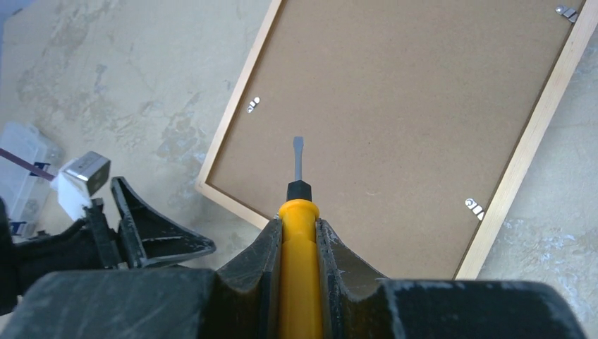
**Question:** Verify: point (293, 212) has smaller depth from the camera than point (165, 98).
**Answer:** yes

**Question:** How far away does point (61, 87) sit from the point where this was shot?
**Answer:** around 0.597 meters

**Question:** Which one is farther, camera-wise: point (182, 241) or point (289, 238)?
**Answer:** point (182, 241)

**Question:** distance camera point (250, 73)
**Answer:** around 0.393 meters

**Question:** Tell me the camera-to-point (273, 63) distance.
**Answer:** around 0.392 meters

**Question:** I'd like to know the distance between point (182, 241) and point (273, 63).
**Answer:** around 0.241 meters

